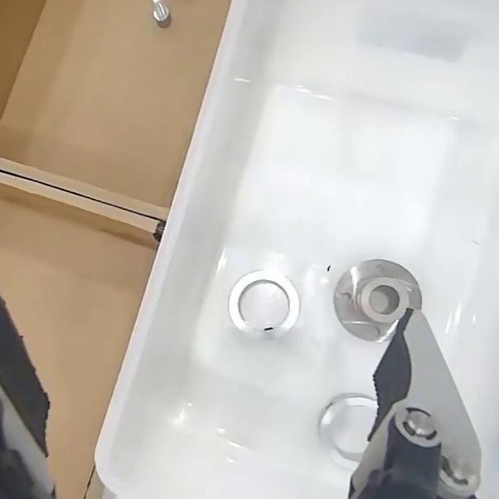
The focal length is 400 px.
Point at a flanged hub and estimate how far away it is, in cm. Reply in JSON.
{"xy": [374, 299], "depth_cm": 25.9}
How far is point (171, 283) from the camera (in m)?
0.23
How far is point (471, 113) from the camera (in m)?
0.27
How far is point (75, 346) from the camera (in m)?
0.32
